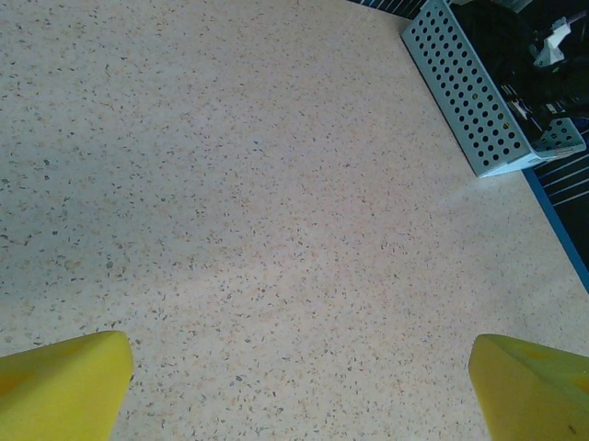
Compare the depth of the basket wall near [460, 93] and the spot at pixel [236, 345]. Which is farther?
basket wall near [460, 93]
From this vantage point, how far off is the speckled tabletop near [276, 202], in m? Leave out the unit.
0.326
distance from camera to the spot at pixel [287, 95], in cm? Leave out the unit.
39.0
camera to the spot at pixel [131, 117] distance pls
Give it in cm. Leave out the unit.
28.8
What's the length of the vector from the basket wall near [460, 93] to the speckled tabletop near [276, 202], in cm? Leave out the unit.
35.4
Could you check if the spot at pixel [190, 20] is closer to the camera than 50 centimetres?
yes
